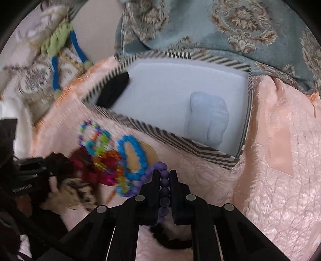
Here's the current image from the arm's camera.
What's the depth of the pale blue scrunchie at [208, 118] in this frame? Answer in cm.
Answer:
About 12.8 centimeters from the camera.
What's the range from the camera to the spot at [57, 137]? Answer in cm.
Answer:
I'd estimate 23.7 centimeters.
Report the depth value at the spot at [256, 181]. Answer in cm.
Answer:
Its depth is about 9.1 centimeters.
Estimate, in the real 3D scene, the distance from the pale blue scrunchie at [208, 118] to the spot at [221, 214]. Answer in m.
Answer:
0.098 meters
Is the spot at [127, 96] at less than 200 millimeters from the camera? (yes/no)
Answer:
No.
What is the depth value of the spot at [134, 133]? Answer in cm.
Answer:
About 19.1 centimeters from the camera.
